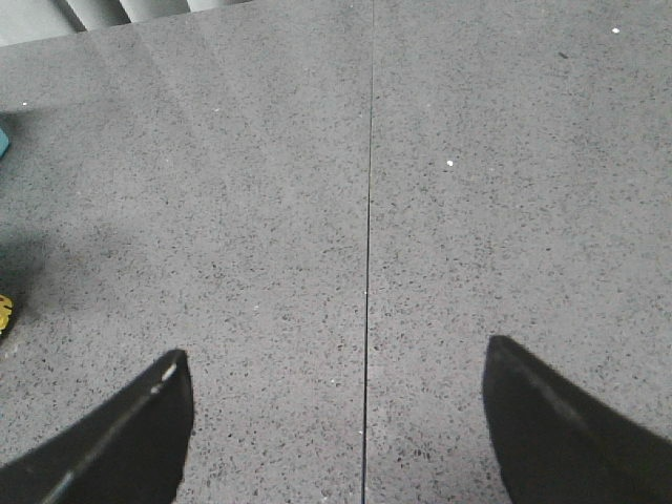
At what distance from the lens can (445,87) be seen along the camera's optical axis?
457 millimetres

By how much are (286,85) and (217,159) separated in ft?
0.35

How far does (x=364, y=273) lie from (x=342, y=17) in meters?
0.33

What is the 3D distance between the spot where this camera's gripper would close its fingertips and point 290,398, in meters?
0.21

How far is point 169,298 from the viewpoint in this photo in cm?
38.2

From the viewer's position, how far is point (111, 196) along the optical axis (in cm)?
46.3

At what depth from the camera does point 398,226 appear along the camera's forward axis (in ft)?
1.24

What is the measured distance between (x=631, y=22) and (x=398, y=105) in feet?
0.71

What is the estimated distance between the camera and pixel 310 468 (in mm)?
290

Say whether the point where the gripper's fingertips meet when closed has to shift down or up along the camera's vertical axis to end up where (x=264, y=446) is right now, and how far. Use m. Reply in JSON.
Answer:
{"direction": "down", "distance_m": 0.088}

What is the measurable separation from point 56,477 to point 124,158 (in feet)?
1.53

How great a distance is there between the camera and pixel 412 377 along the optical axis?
1.011 ft

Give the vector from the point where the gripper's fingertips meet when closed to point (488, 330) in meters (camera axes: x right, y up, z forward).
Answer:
(0.092, -0.023, 0.199)

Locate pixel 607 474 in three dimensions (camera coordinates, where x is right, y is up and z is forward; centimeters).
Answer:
(3.5, -3.0, 6.6)

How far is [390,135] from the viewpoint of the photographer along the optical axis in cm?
43.5

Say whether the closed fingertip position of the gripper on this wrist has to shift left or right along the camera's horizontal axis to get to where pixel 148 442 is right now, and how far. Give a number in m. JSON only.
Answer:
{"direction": "left", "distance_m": 0.034}

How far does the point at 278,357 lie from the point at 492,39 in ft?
1.16

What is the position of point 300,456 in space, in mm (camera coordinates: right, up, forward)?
(-18, -123, 295)

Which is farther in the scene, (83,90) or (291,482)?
(83,90)

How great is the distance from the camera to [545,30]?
1.555 ft

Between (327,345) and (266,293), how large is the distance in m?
0.06

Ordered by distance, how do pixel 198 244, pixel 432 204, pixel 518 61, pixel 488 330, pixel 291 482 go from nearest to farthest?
1. pixel 291 482
2. pixel 488 330
3. pixel 432 204
4. pixel 198 244
5. pixel 518 61

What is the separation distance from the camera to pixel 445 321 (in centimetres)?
32.4

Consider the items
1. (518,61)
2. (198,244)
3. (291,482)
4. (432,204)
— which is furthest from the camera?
(518,61)

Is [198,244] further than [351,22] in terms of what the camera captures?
No

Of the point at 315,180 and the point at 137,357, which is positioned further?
the point at 315,180

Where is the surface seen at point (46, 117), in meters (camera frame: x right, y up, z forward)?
(-0.310, 0.133, 0.565)
